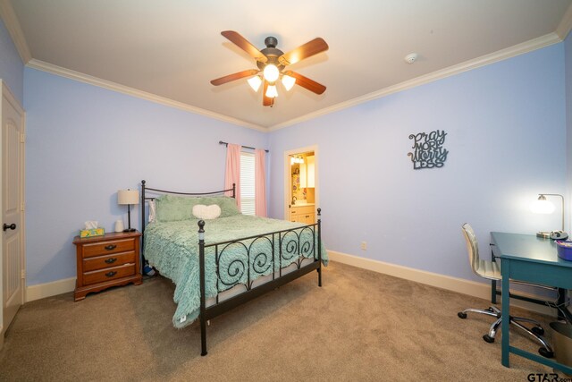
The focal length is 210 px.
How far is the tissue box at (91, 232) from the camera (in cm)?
284.0
